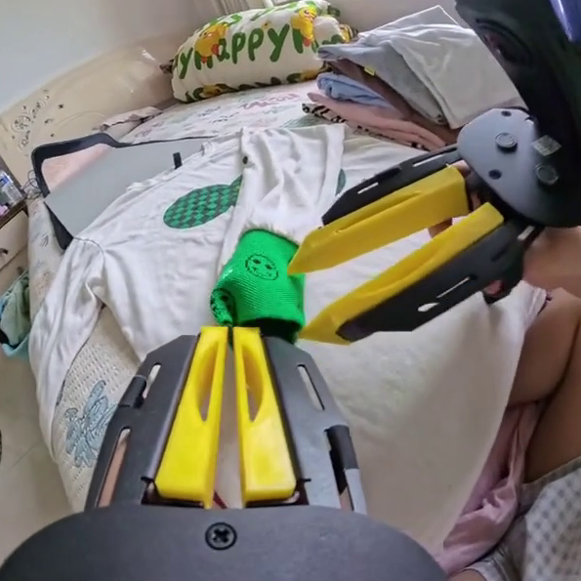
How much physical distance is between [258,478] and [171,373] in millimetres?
46

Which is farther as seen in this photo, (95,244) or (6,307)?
(6,307)

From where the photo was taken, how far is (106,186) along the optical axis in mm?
563

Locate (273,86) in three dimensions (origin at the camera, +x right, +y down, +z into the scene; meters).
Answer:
(-0.028, -0.976, 1.136)

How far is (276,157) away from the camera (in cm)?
40.0

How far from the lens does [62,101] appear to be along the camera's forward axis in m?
1.09

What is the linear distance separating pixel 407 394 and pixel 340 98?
576 mm

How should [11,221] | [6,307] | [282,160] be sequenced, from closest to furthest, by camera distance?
1. [282,160]
2. [6,307]
3. [11,221]

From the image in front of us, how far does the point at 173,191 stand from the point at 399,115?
0.41 m

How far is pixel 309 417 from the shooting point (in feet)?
0.25

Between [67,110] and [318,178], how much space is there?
1862 millimetres

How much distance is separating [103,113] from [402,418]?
204.7cm

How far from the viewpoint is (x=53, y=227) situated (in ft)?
1.76

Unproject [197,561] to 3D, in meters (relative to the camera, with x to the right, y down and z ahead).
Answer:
(-0.014, 0.050, 0.033)

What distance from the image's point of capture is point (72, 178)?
85.4cm

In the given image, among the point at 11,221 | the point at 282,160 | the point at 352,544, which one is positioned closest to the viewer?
the point at 352,544

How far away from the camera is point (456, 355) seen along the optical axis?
0.557ft

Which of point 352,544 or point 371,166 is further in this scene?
point 371,166

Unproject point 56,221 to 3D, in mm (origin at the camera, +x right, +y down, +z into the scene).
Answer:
(-597, -206, 540)

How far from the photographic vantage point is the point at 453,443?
135 mm

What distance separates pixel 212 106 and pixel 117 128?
58.5 cm

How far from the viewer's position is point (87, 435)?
162 millimetres

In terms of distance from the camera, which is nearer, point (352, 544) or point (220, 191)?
point (352, 544)
